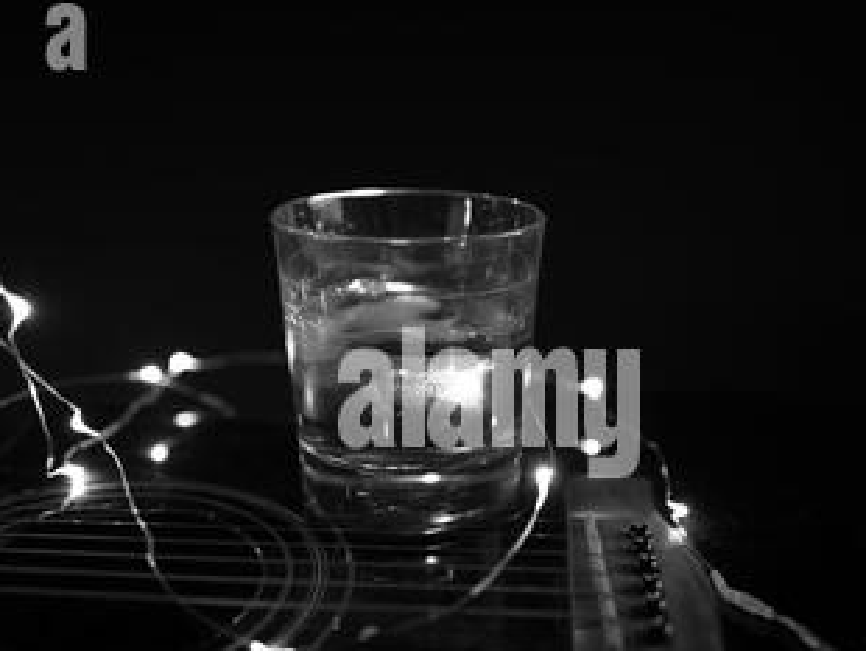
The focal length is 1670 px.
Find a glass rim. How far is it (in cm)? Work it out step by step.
Position in the image: (409, 191)
Edges: (272, 216), (543, 216)
Span in pixels = 543 − 272 = 271 px
Real span ≈ 8.3 cm
Distance = focal length × real span / span in pixels = 1670 × 8.3 / 271 = 51.1 cm
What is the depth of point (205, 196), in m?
0.653
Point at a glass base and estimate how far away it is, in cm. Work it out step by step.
Position in the image: (412, 493)
Edges: (305, 493), (520, 493)
Span in pixels = 520 − 305 = 215 px
Real span ≈ 6.6 cm
Distance = focal length × real span / span in pixels = 1670 × 6.6 / 215 = 51.3 cm
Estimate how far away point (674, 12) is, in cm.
60.5
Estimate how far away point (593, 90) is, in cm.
61.8
